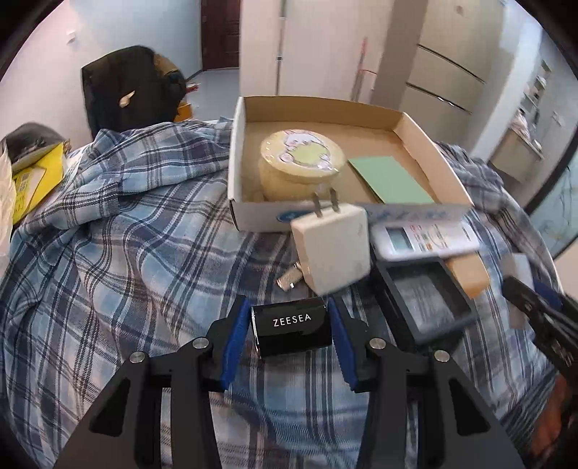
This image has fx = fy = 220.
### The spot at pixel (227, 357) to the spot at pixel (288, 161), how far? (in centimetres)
~13.2 cm

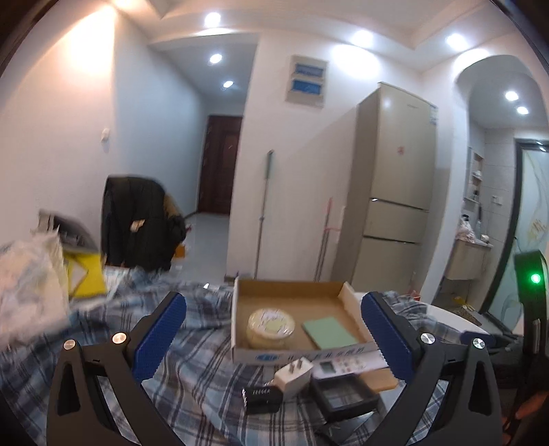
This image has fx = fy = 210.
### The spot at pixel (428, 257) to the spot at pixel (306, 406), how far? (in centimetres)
~175.9 cm

